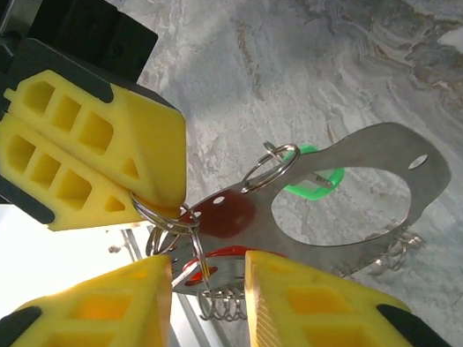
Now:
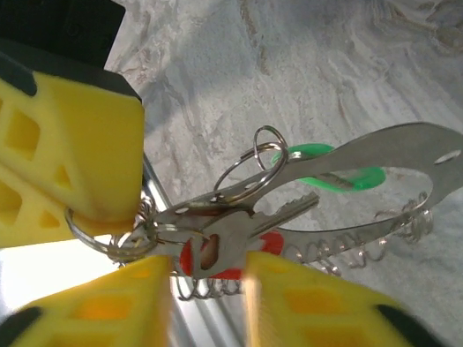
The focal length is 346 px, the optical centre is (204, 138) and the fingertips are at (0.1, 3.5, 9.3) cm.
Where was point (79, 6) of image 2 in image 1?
[122, 32]
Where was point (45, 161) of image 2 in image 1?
[116, 155]
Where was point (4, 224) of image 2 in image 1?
[72, 209]
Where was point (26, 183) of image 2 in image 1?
[96, 173]
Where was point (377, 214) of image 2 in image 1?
[362, 232]
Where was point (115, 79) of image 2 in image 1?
[153, 92]
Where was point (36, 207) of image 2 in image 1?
[104, 194]
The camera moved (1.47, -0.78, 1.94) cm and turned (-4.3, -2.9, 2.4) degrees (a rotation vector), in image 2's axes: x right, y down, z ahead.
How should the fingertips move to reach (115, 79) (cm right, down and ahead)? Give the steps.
Same point in image 1: (153, 92)
Lens distortion: small
Without the rotation = (153, 92) rotated by (4.3, 2.9, -2.4) degrees = (168, 67)
Parallax in x = 168 − 115 = 53 px
Pixels from centre = 168 − 204 = -36 px
Depth = (focal length × move right − pixels from centre × move ahead) ÷ parallax = (346 × 1.47 − (-36) × 1.94) ÷ 53 = (508.62 − (-69.84)) ÷ 53 = 578.46 ÷ 53 = 10.9 cm
Right of the camera = (x − centre x) × depth ÷ focal length = (115 − 204) × 10.9 ÷ 346 = -2.8 cm
Down from the camera = (y − centre y) × depth ÷ focal length = (79 − 138) × 10.9 ÷ 346 = -1.9 cm
Offset = (right, down, depth) − fingertips = (-2.8, -1.9, 10.9) − (0.1, 3.5, 9.3) = (-2.9, -5.4, 1.6) cm
Is that point where the fingertips would close? no
